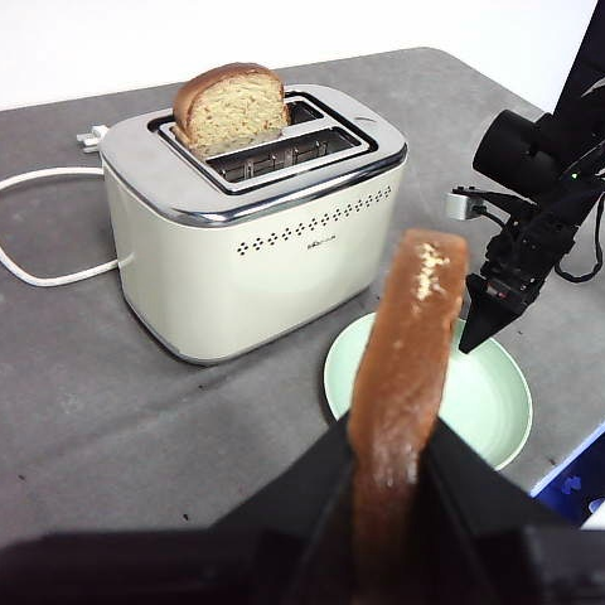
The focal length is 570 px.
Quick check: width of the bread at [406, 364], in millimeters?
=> 16 millimeters
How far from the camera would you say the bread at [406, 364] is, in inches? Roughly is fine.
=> 4 inches
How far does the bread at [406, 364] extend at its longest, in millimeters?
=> 68 millimeters
